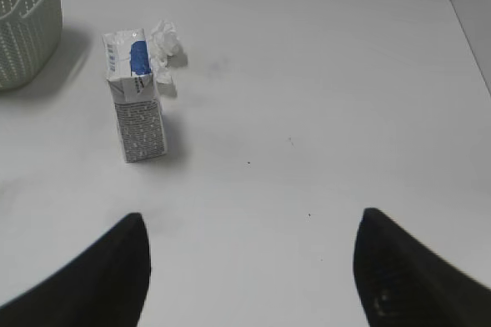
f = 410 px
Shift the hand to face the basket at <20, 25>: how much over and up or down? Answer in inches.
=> Left 8.2 in and up 1.2 in
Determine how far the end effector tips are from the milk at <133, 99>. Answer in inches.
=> Around 9.6 in
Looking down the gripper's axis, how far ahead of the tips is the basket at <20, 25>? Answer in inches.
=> Around 11.7 in
